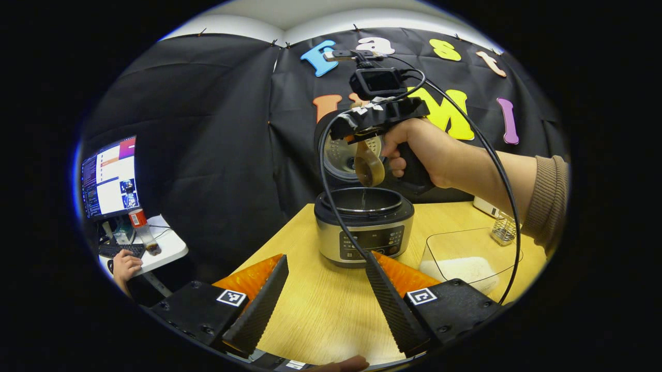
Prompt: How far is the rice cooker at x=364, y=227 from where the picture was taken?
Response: 276 mm.

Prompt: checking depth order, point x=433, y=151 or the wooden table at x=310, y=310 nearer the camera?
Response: Point x=433, y=151.

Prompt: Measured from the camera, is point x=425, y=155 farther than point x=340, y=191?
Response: No.

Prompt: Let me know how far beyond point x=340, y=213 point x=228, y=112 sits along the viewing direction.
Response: 306 mm.

